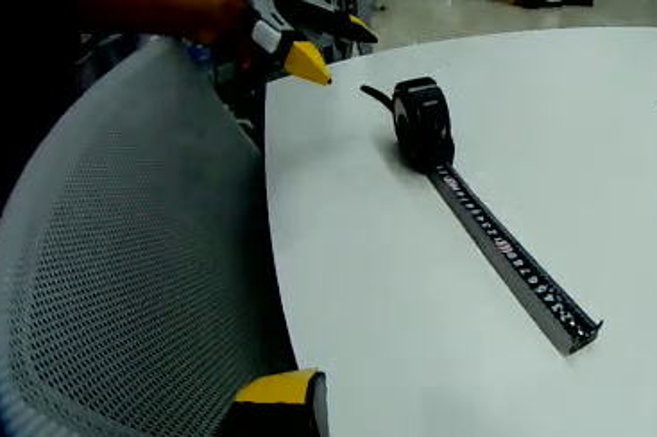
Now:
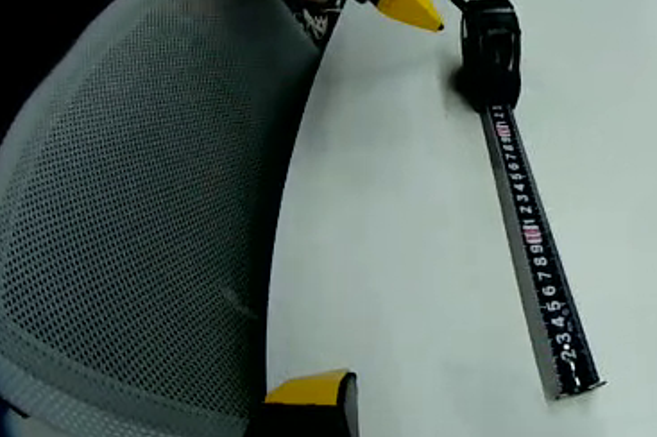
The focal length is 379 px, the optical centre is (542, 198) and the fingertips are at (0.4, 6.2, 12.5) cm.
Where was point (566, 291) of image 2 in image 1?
[546, 276]
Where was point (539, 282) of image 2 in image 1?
[524, 275]
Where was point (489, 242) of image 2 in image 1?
[469, 273]
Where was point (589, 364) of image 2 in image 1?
[584, 317]
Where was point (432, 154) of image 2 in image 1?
[399, 212]
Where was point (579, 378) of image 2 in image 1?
[580, 330]
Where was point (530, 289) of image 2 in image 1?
[520, 282]
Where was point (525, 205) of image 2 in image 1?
[490, 229]
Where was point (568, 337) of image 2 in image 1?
[560, 306]
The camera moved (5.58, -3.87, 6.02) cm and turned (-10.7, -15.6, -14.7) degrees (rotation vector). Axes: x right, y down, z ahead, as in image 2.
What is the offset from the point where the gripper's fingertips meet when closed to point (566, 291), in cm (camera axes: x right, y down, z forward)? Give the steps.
Same point in image 1: (546, 276)
Lens distortion: small
Without the rotation = (546, 276) rotated by (10.7, 15.6, 14.7) degrees = (639, 218)
Parallax in x = 639 - 566 = 73 px
Pixels from centre = 639 - 542 = 97 px
Depth = (focal length * move right - pixels from centre * move ahead) / parallax = (379 * 5.58 - 97 * 6.02) / 73 = (2114.82 - 583.94) / 73 = 1530.88 / 73 = 21.0 cm
Right of the camera = (x - centre x) * depth / focal length = (566 - 542) * 21.0 / 379 = 1.3 cm
Down from the camera = (y - centre y) * depth / focal length = (291 - 198) * 21.0 / 379 = 5.2 cm
From the fingertips = (right, down, depth) - fingertips = (1.3, 5.2, 21.0) - (0.4, 6.2, 12.5) = (0.9, -1.0, 8.5) cm
Between the fingers? no
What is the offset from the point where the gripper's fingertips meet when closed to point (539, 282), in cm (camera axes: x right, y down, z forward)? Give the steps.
Same point in image 1: (524, 275)
Lens distortion: small
Without the rotation = (524, 275) rotated by (10.7, 15.6, 14.7) degrees = (617, 211)
Parallax in x = 617 - 539 = 78 px
Pixels from centre = 617 - 542 = 75 px
Depth = (focal length * move right - pixels from centre * move ahead) / parallax = (379 * 5.58 - 75 * 6.02) / 78 = (2114.82 - 451.5) / 78 = 1663.32 / 78 = 21.3 cm
Right of the camera = (x - centre x) * depth / focal length = (539 - 542) * 21.3 / 379 = -0.2 cm
Down from the camera = (y - centre y) * depth / focal length = (282 - 198) * 21.3 / 379 = 4.7 cm
From the fingertips = (right, down, depth) - fingertips = (-0.2, 4.7, 21.3) - (0.4, 6.2, 12.5) = (-0.6, -1.5, 8.8) cm
Between the fingers? no
